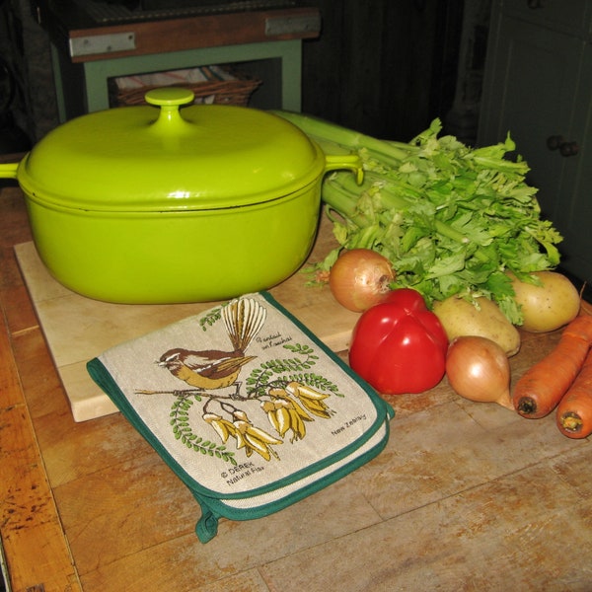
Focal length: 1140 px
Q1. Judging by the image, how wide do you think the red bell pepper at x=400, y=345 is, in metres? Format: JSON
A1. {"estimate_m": 0.083}

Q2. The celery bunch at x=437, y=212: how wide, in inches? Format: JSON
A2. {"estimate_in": 5.7}

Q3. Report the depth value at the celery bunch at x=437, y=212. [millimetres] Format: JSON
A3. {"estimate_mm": 1074}

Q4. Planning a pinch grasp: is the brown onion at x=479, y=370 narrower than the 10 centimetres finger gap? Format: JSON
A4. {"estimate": true}

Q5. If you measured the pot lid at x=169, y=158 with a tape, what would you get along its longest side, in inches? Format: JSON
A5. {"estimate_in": 10.5}

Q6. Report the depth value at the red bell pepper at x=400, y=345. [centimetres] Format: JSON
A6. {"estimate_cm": 97.0}

